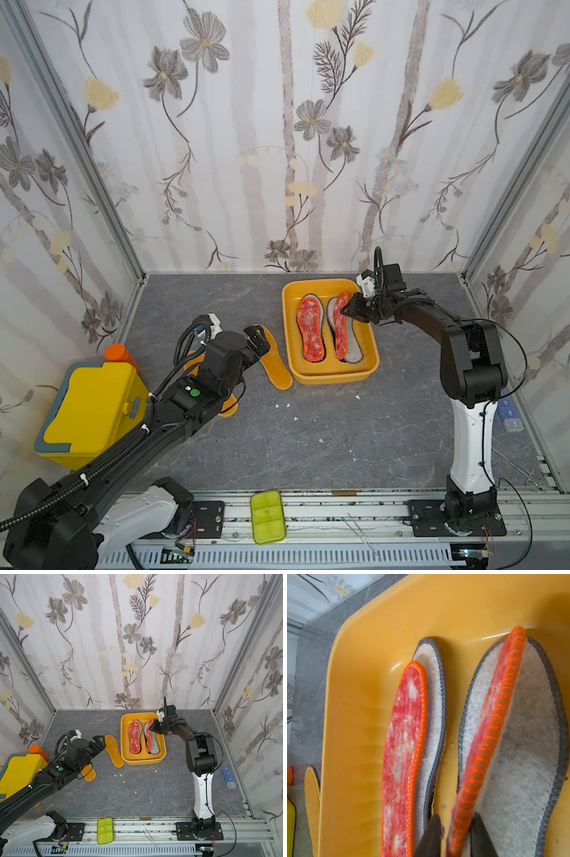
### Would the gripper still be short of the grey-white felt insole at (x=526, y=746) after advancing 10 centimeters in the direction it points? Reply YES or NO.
NO

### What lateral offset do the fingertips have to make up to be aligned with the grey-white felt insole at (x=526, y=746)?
right 5.0 centimeters

